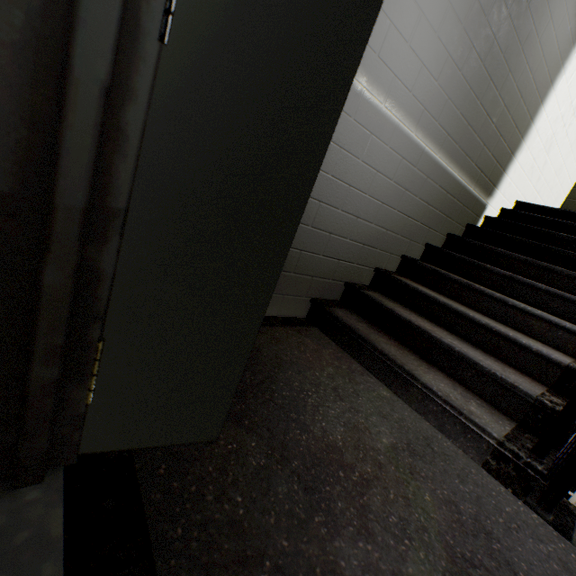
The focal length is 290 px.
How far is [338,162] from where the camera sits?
5.85 ft

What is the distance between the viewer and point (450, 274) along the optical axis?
7.55ft

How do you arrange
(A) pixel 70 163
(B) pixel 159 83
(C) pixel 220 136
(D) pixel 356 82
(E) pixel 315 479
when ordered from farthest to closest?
(D) pixel 356 82, (E) pixel 315 479, (C) pixel 220 136, (B) pixel 159 83, (A) pixel 70 163

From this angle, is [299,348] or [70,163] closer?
[70,163]

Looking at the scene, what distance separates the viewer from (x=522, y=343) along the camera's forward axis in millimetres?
1684

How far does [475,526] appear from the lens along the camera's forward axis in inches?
38.8

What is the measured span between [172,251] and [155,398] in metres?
0.41

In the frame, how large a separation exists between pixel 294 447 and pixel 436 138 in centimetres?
234

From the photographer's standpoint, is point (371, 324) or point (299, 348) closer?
point (299, 348)

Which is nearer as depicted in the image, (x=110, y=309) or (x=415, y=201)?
(x=110, y=309)

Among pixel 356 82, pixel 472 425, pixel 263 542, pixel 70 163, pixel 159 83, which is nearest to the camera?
pixel 70 163

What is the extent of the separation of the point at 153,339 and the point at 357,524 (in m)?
0.79

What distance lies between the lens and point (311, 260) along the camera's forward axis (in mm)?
2025

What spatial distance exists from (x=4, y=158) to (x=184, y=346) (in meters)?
0.49

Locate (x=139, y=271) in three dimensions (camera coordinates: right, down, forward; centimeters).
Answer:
(-32, -4, 61)

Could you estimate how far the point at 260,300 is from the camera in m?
0.77

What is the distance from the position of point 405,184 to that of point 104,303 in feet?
7.36

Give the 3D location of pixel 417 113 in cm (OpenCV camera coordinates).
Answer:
(88, -119, 197)

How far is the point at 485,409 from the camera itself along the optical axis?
1470 mm

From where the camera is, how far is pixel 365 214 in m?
2.13

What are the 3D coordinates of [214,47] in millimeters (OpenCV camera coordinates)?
(-130, -427, 511)

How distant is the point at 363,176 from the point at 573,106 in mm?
3315

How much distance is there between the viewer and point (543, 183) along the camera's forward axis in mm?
3760
